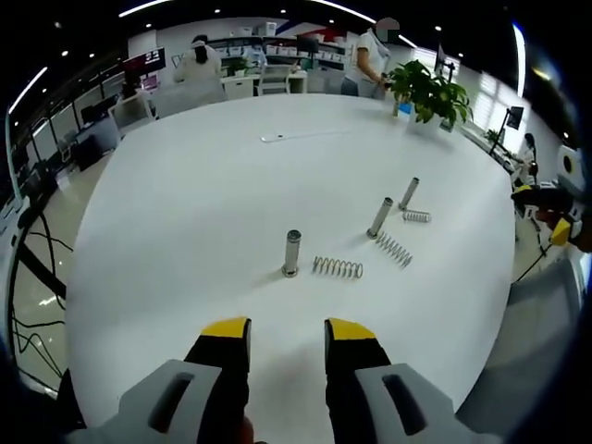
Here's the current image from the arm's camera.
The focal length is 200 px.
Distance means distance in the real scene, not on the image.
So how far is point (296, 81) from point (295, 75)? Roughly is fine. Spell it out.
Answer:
fifteen centimetres
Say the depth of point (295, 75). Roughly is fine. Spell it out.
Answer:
two hundred twenty-seven centimetres
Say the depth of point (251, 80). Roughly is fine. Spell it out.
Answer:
two hundred eleven centimetres
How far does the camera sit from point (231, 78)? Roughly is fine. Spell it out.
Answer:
two hundred twenty-six centimetres
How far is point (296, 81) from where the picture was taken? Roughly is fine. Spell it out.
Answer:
two hundred forty-two centimetres
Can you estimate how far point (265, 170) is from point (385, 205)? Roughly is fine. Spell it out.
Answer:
twenty-one centimetres
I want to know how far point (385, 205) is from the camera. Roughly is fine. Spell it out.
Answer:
twenty centimetres
